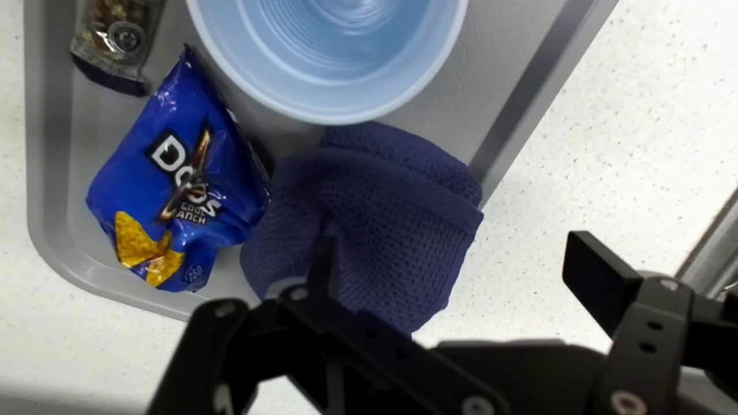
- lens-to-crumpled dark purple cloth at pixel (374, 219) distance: 23.5 cm.
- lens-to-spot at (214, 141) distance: 24.9 cm.
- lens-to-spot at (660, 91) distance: 26.7 cm.
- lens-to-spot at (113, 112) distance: 28.6 cm.
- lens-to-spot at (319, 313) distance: 10.1 cm.
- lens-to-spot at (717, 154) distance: 28.7 cm.
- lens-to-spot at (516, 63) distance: 25.9 cm.
